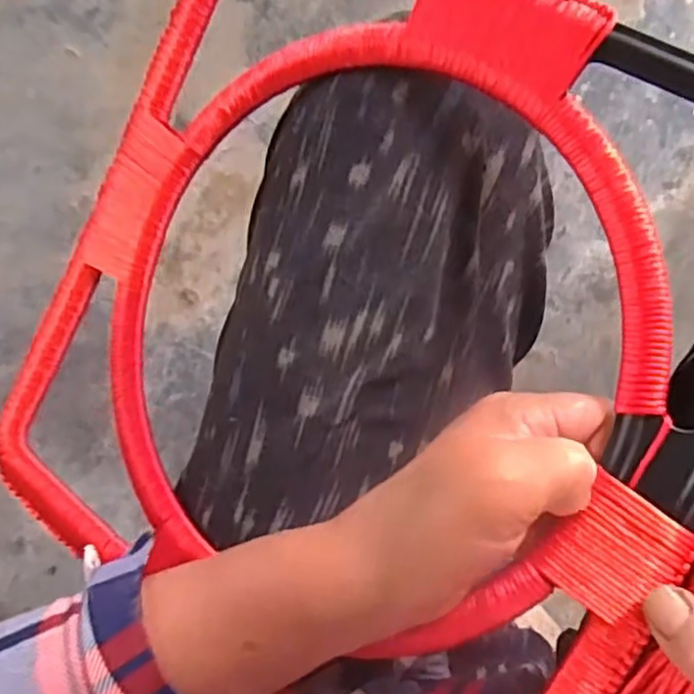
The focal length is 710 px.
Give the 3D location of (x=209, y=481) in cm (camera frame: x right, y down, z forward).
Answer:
(-6.2, 6.4, 34.8)

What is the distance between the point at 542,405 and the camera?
0.888 feet

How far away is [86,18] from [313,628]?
811 mm

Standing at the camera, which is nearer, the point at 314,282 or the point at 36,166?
the point at 314,282

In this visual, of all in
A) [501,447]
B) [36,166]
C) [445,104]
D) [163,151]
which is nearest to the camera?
[501,447]

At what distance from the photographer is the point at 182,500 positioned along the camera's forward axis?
36.1 cm

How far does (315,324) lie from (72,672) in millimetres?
157

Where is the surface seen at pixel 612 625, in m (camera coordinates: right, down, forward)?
(0.102, 0.106, 0.258)

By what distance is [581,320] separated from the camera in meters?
0.70

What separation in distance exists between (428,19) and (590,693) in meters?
0.28

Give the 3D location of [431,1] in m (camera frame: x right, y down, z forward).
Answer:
(0.037, -0.146, 0.295)

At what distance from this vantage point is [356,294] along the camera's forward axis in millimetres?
312

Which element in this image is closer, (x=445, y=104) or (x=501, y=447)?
(x=501, y=447)

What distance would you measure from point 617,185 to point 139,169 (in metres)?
0.24

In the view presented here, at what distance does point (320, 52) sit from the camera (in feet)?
1.06

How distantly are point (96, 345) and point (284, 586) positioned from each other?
2.062ft

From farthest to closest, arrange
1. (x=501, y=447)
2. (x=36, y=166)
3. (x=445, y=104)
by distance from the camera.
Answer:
1. (x=36, y=166)
2. (x=445, y=104)
3. (x=501, y=447)

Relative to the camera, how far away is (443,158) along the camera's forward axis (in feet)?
1.00

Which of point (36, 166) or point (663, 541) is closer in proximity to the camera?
point (663, 541)

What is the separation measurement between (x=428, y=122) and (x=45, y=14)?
745 millimetres

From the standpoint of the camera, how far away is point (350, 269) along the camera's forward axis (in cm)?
31.2

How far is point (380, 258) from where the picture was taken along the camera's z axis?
12.20 inches

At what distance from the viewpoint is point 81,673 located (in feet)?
0.88
